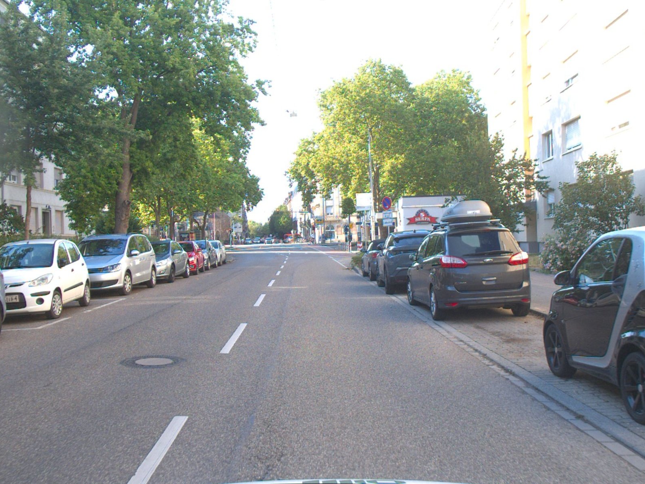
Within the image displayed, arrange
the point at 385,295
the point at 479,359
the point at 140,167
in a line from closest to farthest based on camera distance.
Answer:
the point at 479,359 < the point at 385,295 < the point at 140,167

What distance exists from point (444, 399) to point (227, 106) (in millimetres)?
29257

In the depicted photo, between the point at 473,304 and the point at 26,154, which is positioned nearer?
the point at 473,304

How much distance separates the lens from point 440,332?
10671 mm

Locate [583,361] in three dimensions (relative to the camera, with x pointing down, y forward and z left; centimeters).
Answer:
(116, 662, -265)

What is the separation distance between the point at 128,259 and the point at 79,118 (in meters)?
7.62

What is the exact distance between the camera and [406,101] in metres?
68.5

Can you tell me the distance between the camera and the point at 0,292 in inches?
394

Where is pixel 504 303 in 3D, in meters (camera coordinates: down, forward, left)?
(1.07, 11.86, -3.31)

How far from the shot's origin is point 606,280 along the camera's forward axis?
19.9ft

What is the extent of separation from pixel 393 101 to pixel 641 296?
6464 centimetres

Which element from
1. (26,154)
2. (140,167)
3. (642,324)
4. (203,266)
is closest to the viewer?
(642,324)

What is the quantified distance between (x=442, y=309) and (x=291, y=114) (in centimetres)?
3007

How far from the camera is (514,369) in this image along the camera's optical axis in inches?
301

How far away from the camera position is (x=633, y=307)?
5.23m

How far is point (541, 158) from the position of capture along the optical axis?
33699 mm

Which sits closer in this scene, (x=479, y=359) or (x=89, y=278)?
(x=479, y=359)

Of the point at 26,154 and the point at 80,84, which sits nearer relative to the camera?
the point at 80,84

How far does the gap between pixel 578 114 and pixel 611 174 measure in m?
7.42

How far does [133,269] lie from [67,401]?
1269cm

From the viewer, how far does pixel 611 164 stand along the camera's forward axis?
21610mm

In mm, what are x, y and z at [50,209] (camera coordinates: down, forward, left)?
(-2245, 46445, 19457)

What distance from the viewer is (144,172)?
36.9 metres
